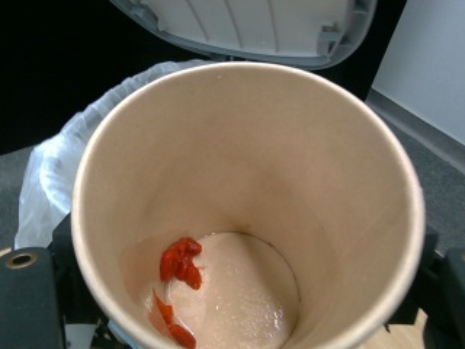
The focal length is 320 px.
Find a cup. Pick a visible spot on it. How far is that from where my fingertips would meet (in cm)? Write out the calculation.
Where the fingertips would meet: pixel (226, 192), depth ≈ 11.2 cm
Cup: pixel (243, 211), depth ≈ 16.3 cm
Ahead = object depth - fingertip depth = 16.3 - 11.2 = 5.1 cm
Right of the fingertips ≈ 1.3 cm
Down from the fingertips ≈ 1.3 cm
Total distance = sqrt(ahead^2 + right^2 + down^2) = sqrt(5.1^2 + 1.3^2 + 1.3^2) = 5.4 cm
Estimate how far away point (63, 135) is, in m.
0.236
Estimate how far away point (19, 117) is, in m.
1.247
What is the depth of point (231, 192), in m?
0.153
